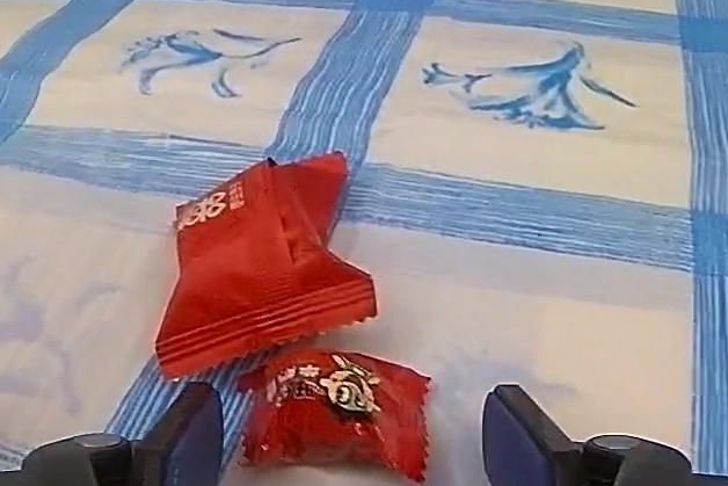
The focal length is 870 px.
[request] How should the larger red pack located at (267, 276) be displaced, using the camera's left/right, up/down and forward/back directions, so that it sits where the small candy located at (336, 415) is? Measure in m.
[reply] 0.014m to the right, 0.024m down, 0.021m back
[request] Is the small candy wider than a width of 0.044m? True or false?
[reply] false
